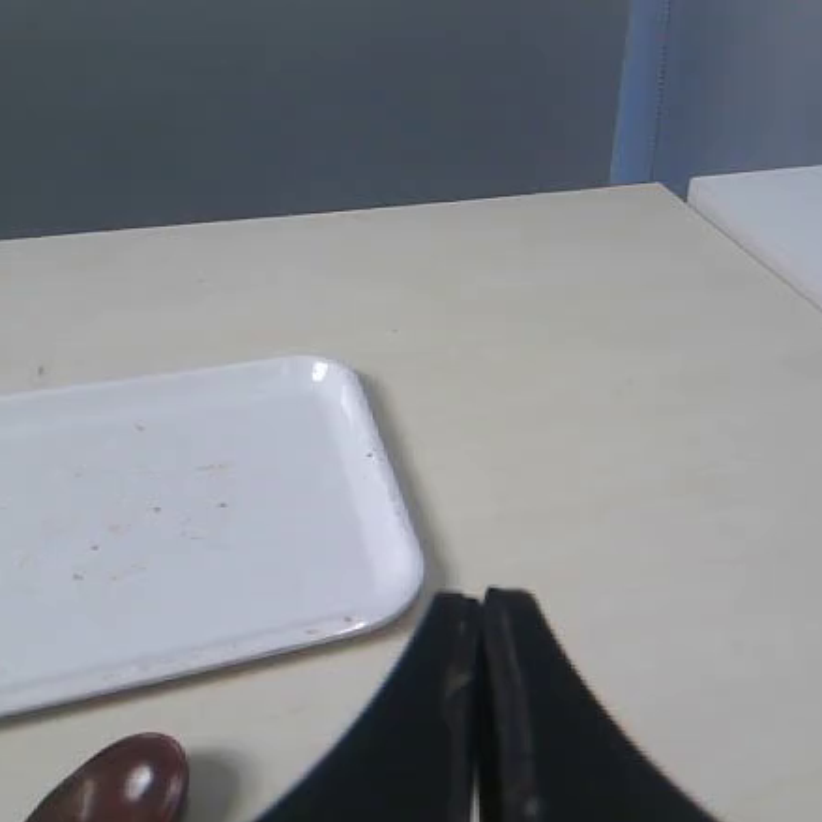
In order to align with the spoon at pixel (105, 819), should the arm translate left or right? Left
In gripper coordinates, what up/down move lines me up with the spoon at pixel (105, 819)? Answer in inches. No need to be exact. Down: 5 inches
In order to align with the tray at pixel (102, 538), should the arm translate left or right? Left
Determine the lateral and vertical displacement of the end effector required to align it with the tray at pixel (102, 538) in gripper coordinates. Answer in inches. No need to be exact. Left: 6 inches; down: 4 inches
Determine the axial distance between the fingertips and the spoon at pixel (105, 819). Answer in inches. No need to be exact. Roughly 4 inches
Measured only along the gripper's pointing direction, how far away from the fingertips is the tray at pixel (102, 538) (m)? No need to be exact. Roughly 0.24 meters
